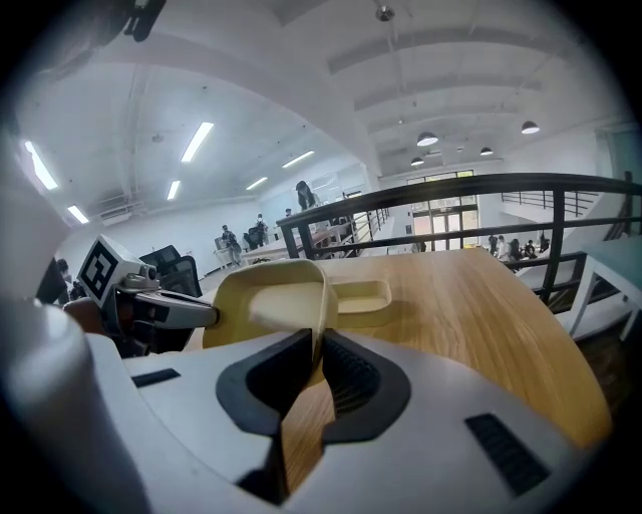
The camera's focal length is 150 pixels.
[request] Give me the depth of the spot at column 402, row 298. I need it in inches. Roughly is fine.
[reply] 12in, roughly.
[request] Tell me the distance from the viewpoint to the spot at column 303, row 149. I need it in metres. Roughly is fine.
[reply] The depth is 4.14m.
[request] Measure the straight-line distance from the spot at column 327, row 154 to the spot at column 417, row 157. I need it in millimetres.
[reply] Estimated: 3193mm.
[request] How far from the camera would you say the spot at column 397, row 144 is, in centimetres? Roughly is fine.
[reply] It's about 407cm away.
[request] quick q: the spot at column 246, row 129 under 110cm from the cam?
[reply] nope
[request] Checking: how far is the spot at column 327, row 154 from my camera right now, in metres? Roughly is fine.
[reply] 4.26m.
